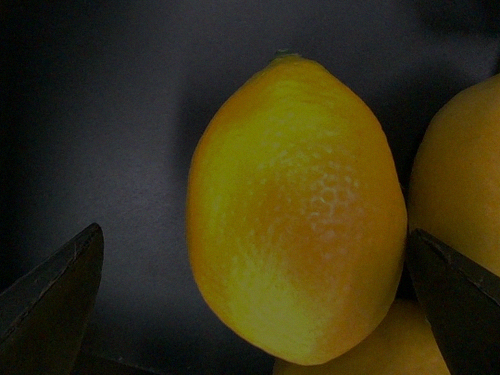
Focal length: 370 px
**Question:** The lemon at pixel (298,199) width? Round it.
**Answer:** 7 cm.

